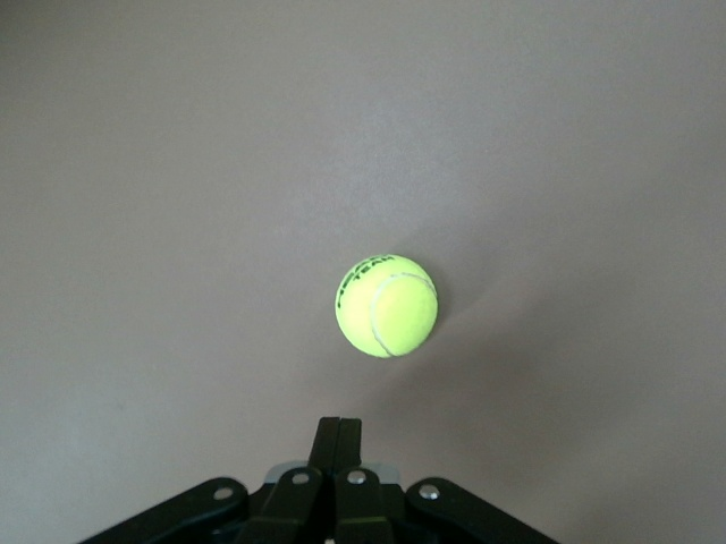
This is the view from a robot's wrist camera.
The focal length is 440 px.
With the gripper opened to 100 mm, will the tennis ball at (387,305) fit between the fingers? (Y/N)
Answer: Y
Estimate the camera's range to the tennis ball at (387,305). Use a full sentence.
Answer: The camera sees the tennis ball at (387,305) at a depth of 263 mm.
